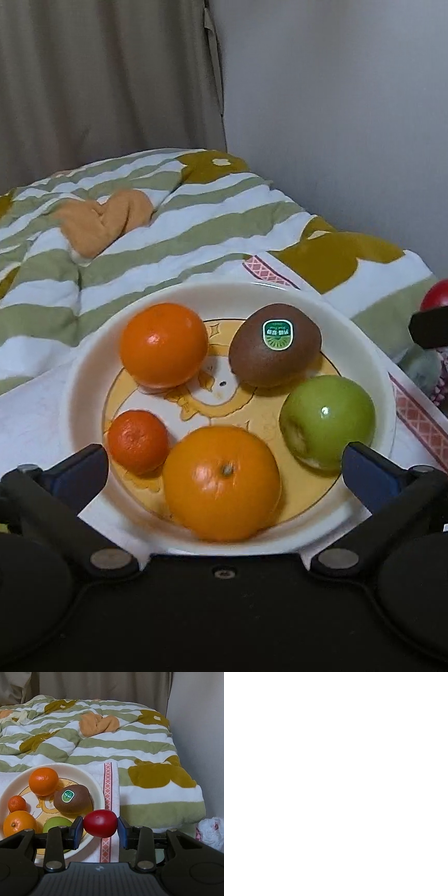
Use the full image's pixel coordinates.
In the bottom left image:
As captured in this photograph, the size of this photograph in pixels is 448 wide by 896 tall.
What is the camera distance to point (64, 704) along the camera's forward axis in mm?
1026

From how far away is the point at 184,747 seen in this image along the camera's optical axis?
2.926 ft

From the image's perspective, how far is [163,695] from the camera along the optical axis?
1051mm

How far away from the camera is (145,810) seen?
0.422 meters

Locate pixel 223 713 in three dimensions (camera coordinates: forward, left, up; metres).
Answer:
(0.491, -0.489, 0.298)

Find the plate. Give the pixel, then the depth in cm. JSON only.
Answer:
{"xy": [97, 788], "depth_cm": 26.8}

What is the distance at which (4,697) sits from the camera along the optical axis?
38.42 inches

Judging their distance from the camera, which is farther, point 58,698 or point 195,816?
point 58,698

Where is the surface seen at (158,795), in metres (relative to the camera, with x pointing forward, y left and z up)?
(0.431, -0.133, -0.032)

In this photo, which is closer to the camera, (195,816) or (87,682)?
(195,816)

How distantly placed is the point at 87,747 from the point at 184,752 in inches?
23.86

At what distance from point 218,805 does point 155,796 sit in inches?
15.16

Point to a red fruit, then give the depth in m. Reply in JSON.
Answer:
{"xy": [100, 824], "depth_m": 0.132}

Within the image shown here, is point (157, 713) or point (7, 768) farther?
point (157, 713)

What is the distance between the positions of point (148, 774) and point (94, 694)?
1039mm

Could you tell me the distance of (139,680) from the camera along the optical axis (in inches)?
42.73

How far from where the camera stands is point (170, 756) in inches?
23.59

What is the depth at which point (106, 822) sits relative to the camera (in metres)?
0.133

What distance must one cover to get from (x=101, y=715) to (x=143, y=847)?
95.0 centimetres
